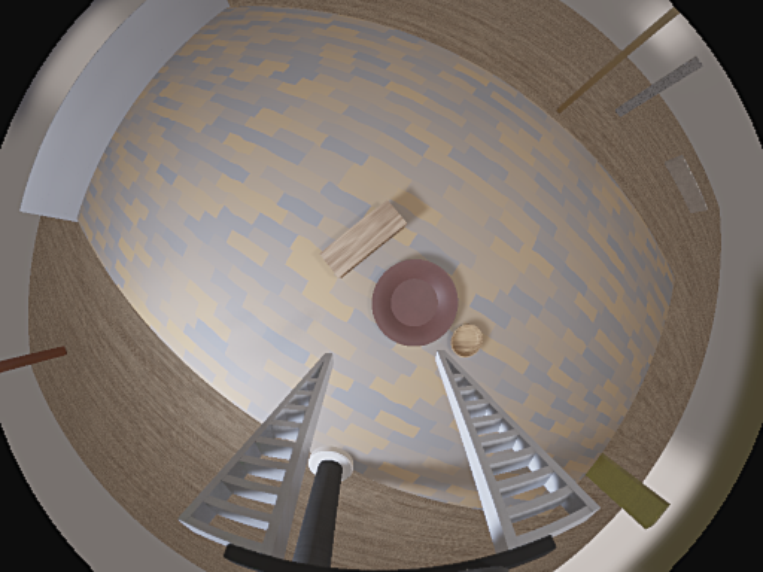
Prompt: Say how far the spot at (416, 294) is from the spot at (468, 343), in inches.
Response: 5.1

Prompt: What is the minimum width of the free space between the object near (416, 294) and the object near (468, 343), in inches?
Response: 0.5

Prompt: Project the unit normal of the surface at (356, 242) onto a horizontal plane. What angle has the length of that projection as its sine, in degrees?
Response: 0

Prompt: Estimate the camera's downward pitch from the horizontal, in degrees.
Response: 88

